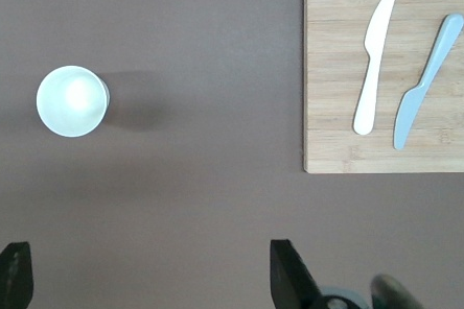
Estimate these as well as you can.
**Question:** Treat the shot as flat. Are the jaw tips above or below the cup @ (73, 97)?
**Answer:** below

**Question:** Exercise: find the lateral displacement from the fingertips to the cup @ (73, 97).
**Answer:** left: 12 cm

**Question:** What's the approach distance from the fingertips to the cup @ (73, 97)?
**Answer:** 35 cm

